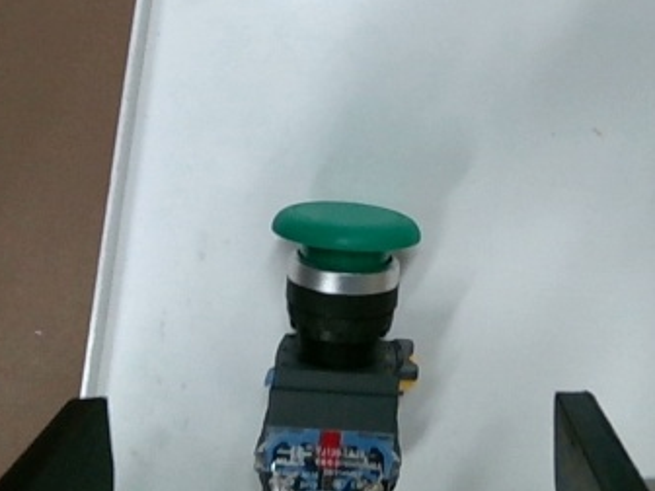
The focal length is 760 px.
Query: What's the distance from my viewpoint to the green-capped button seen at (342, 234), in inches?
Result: 7.1
